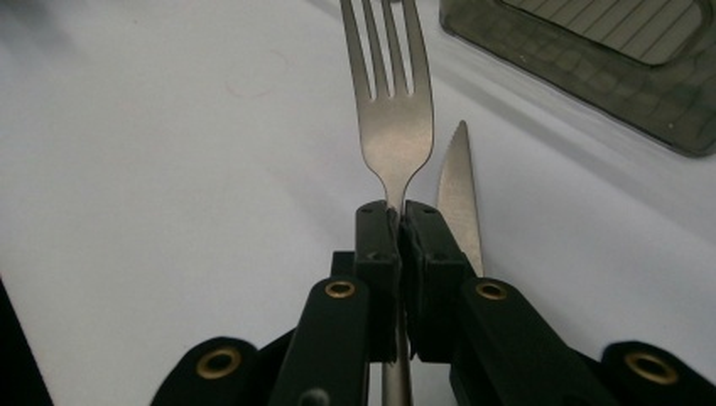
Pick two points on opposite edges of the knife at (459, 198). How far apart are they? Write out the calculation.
Real size ≈ 1.7 cm
Edge pixels: (437, 201), (476, 197)
Apparent size = sqrt((476 - 437)^2 + (201 - 197)^2) = 39 px
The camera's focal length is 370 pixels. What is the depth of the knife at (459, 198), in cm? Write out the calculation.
Distance = focal length * real size / apparent size = 370 * 1.7 / 39 = 16.1 cm
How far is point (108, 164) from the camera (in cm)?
20.6
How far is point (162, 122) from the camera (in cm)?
21.4
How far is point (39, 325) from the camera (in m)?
0.169
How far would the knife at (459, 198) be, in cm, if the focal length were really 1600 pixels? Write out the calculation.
Distance = focal length * real size / apparent size = 1600 * 1.7 / 39 = 69.7 cm
